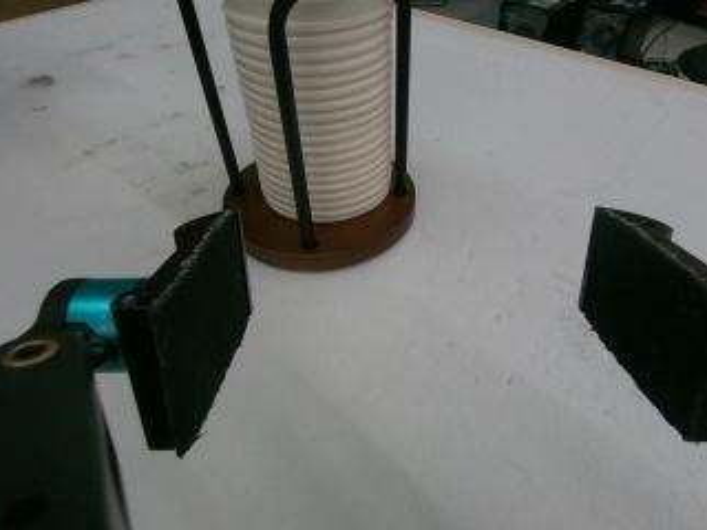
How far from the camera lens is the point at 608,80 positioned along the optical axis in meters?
0.391

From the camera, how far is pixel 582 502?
0.158 meters

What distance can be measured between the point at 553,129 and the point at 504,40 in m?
0.174

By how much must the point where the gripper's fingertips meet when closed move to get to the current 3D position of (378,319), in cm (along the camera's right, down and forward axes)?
(-0.3, 1.8, 10.6)

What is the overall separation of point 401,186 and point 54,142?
252 mm

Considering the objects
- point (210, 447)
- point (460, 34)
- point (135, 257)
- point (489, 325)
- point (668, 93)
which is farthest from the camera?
point (460, 34)

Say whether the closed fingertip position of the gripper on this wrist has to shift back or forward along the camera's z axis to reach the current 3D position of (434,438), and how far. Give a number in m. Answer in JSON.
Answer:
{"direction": "forward", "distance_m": 0.065}

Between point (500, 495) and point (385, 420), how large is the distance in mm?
48

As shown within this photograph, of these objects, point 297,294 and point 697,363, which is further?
point 297,294

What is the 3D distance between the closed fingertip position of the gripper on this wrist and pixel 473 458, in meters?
0.091

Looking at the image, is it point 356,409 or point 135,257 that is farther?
point 135,257

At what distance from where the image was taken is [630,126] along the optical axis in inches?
13.18

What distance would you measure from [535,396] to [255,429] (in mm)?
110

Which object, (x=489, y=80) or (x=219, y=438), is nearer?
(x=219, y=438)

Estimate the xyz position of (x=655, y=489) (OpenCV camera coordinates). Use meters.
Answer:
(0.104, 0.078, 0.160)

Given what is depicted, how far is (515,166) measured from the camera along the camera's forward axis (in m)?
0.303

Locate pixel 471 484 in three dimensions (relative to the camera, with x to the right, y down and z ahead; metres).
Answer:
(0.041, 0.076, 0.164)

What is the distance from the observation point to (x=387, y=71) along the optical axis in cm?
21.9

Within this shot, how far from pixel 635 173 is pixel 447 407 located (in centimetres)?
21.1

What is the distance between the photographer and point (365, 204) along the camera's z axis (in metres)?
0.250

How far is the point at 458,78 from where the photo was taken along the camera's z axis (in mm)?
400

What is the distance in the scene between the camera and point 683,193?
0.277 meters

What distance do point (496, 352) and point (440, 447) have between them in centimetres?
5.0

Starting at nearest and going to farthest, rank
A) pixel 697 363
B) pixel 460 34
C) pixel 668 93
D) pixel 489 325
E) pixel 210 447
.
pixel 697 363 → pixel 210 447 → pixel 489 325 → pixel 668 93 → pixel 460 34

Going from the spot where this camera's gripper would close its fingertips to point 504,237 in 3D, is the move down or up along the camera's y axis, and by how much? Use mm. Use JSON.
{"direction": "up", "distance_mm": 21}

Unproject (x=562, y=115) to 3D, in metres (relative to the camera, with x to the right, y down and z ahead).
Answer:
(0.156, -0.111, 0.349)

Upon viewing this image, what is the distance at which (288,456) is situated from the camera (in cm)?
17.5
